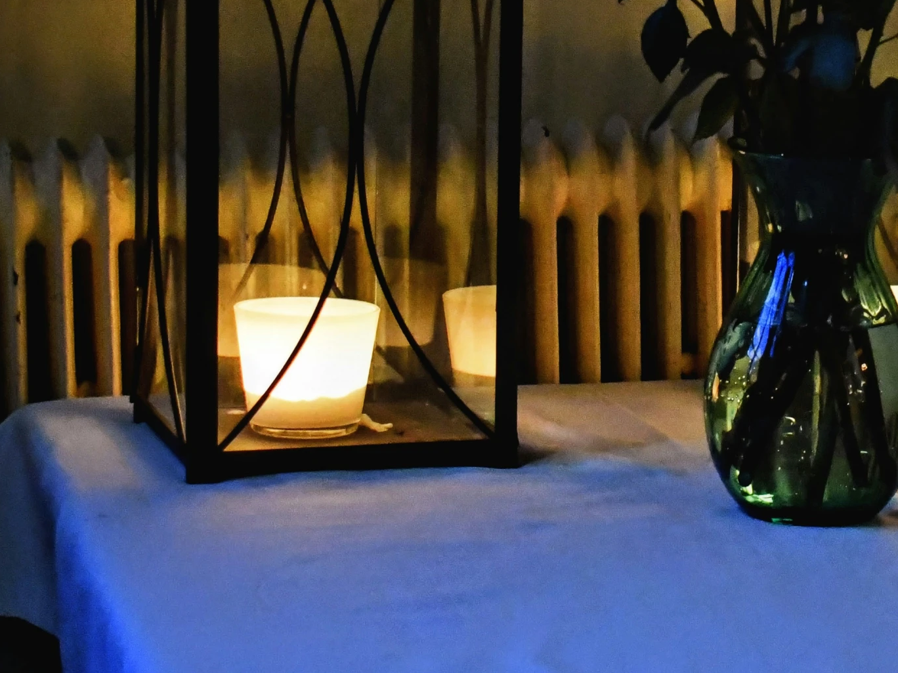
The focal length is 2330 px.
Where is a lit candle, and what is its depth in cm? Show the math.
Pixel: (314, 367)
Opposite edges: (291, 299), (323, 436)
Apparent span = √((323 − 291)² + (436 − 299)²) = 141 px
True span ≈ 7.9 cm
Depth = focal length × true span / apparent span = 2330 × 7.9 / 141 = 130.5 cm
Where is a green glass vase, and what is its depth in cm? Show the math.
Pixel: (813, 354)
Opposite edges: (813, 160), (813, 524)
Apparent span = 524 − 160 = 364 px
True span ≈ 19.1 cm
Depth = focal length × true span / apparent span = 2330 × 19.1 / 364 = 122.3 cm
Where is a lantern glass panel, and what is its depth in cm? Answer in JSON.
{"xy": [357, 148], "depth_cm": 130.4}
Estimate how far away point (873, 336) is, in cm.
122.7
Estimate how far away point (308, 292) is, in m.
1.311
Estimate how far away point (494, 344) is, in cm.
134.6
